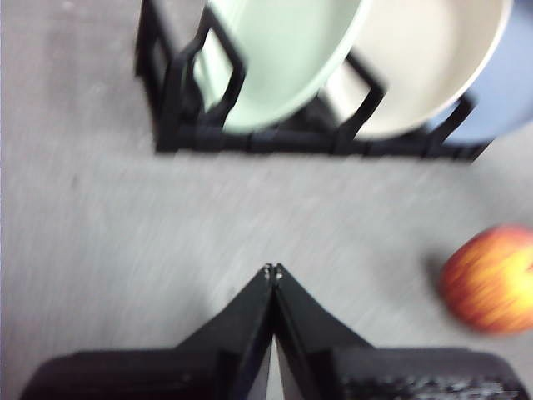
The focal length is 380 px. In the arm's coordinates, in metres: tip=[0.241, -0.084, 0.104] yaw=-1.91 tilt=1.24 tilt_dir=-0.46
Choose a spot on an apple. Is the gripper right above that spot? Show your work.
Apple: at (487, 277)
Going straight down, the gripper lands at: (210, 387)
Offset right in the image ≈ 0.179 m
Offset up in the image ≈ 0.084 m
Image right, in the arm's axes = (cos(yaw), sin(yaw)) = (cos(-1.91), sin(-1.91)) = (-0.333, -0.943)
Image up, in the arm's axes = (-sin(yaw), cos(yaw)) = (0.943, -0.333)
Move = offset right · image right + offset up · image up = 0.179 · (-0.333, -0.943) + 0.084 · (0.943, -0.333) = (0.020, -0.197) m
Goal = tip + move = (0.241, -0.084) + (0.020, -0.197) = (0.261, -0.281) m
Distance to move = √(0.020² + (-0.197)²) = 0.198 m
Lined up (within 0.02 m)? 0.198 ≥ 0.02, so no
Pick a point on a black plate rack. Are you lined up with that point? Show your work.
Black plate rack: at (184, 125)
Going straight down, the gripper lands at: (210, 387)
Offset right in the image ≈ -0.050 m
Offset up in the image ≈ 0.178 m
Image right, in the arm's axes = (cos(yaw), sin(yaw)) = (cos(-1.91), sin(-1.91)) = (-0.333, -0.943)
Image up, in the arm's axes = (-sin(yaw), cos(yaw)) = (0.943, -0.333)
Move = offset right · image right + offset up · image up = -0.050 · (-0.333, -0.943) + 0.178 · (0.943, -0.333) = (0.185, -0.012) m
Goal = tip + move = (0.241, -0.084) + (0.185, -0.012) = (0.426, -0.096) m
Distance to move = √(0.185² + (-0.012)²) = 0.185 m
Lined up (within 0.02 m)? 0.185 ≥ 0.02, so no
